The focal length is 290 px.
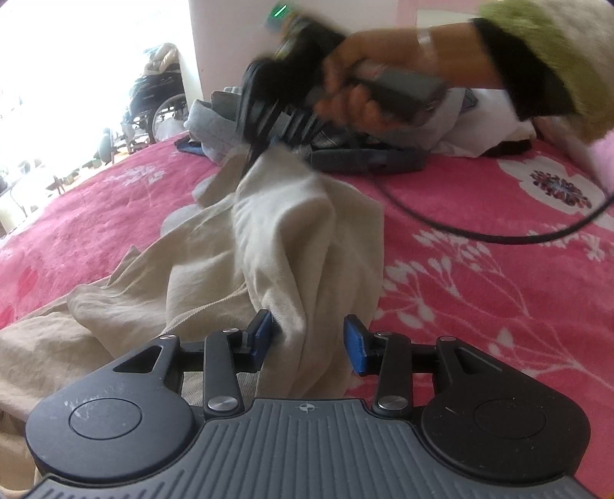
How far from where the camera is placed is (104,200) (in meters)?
0.41

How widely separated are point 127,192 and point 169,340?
0.45 meters

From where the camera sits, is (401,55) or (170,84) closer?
(401,55)

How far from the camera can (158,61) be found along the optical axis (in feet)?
4.54

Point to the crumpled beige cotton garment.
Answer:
(276, 238)

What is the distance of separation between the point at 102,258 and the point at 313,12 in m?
1.78

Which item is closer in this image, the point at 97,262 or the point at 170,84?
the point at 97,262

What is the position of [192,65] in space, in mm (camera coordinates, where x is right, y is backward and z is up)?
(-683, -1306, 1089)

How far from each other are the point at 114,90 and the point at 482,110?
2486mm

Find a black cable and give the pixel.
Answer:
(461, 230)

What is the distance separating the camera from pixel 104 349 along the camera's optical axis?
16.7 centimetres

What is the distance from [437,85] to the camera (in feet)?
0.52

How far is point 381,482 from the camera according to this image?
0.122 ft

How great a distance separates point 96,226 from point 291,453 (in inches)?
17.74

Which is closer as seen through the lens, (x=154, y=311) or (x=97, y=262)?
(x=154, y=311)

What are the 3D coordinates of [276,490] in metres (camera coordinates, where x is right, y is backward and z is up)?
(-0.006, -0.036, -0.041)

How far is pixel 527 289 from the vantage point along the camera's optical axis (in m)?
0.20

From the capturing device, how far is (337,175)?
0.38 meters

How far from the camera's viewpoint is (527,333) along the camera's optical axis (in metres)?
0.16

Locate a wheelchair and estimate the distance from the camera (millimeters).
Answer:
(157,104), 1594 millimeters

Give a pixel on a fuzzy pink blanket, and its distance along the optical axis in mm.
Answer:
[480, 200], 312 mm
